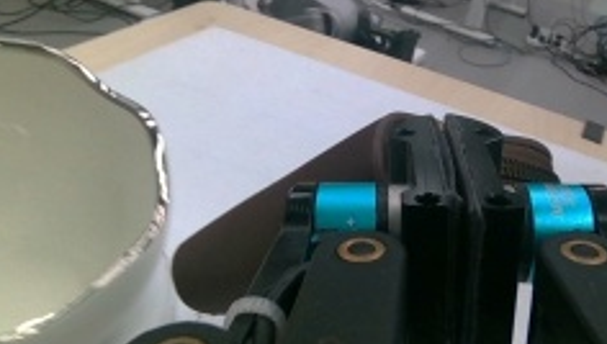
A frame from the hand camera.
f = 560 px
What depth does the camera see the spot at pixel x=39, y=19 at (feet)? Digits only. 6.5
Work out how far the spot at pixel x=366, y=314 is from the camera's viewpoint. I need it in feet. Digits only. 0.2
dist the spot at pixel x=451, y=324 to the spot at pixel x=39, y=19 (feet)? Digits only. 7.0
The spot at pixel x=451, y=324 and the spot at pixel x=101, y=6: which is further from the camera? spot at pixel x=101, y=6
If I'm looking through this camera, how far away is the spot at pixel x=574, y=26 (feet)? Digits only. 8.8
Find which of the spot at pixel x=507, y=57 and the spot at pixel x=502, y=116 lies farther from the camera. spot at pixel x=507, y=57
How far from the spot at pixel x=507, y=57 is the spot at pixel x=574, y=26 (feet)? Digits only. 2.1
